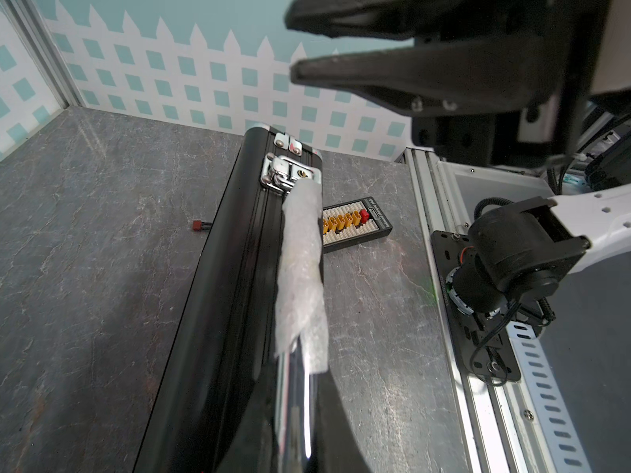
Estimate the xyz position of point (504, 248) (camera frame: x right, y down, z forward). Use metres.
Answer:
(0.185, 0.011, 0.278)

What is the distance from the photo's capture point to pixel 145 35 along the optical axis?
1.477 feet

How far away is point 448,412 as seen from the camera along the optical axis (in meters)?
0.304

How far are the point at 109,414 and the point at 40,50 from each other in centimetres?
61.3

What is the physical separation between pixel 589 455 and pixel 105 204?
661mm

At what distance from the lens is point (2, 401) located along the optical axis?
234 mm

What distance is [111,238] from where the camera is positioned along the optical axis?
1.143ft

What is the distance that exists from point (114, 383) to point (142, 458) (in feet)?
0.839

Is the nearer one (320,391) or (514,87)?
(320,391)

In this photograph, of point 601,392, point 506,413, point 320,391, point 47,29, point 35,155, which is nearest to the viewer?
point 320,391

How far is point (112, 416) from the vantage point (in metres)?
0.244

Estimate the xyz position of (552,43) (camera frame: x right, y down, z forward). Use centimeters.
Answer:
(7.9, -6.1, 9.3)

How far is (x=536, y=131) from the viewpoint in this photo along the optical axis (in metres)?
0.112

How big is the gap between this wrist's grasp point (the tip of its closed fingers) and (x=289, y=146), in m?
0.143

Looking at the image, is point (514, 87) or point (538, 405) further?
point (538, 405)

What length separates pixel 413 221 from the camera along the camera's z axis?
46.3 cm

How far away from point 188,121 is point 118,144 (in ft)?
0.511

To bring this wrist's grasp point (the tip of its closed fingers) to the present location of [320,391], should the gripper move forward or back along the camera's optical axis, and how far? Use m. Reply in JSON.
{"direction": "back", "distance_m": 0.020}

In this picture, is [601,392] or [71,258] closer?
[71,258]

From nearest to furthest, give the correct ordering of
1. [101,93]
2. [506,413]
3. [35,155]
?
[506,413] → [35,155] → [101,93]

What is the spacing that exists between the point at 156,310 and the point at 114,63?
1.612ft

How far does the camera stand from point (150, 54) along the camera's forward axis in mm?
473

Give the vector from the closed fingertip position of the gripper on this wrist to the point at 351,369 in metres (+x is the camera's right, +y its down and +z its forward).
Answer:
(0.047, 0.093, 0.213)

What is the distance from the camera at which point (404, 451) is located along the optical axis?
0.904 ft

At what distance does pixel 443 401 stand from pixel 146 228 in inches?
16.98

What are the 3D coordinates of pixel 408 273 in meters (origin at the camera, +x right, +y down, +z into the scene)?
(0.134, 0.050, 0.400)

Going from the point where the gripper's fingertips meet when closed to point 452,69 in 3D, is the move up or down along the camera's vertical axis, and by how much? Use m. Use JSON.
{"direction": "up", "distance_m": 0.104}
